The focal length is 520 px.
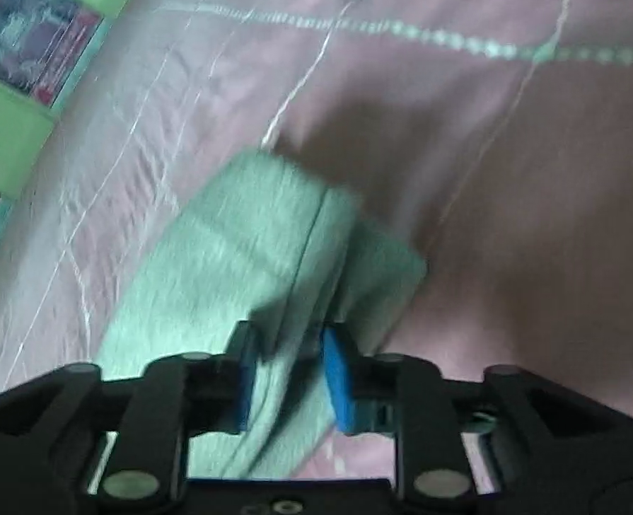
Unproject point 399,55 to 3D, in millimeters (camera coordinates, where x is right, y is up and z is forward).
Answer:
(35, 82, 202)

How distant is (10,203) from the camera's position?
65.49 inches

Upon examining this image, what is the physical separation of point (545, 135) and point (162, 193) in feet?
0.88

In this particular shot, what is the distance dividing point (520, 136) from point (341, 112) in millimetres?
93

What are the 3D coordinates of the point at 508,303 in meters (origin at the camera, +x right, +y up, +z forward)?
(0.051, -0.013, 0.132)

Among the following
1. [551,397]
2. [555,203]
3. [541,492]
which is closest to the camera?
[541,492]

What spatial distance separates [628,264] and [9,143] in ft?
6.25

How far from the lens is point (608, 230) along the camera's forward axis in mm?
116

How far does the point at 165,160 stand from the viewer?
36.6cm

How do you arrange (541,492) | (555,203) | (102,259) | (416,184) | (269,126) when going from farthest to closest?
(102,259) > (269,126) > (416,184) > (555,203) > (541,492)

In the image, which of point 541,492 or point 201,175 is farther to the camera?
point 201,175

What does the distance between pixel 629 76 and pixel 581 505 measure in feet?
0.39

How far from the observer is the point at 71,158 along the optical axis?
71.9 centimetres

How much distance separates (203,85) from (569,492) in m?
0.37

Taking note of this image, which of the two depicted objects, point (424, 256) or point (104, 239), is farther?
point (104, 239)

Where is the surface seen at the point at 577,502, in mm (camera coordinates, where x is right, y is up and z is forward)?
(31, -30, 53)

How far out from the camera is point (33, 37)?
1.48m

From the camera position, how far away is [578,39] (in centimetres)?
13.7

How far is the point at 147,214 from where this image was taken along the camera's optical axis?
35.2cm

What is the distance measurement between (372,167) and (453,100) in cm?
4.0

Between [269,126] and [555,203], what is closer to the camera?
[555,203]

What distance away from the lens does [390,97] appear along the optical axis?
19.8cm

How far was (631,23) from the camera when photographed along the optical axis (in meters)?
0.12
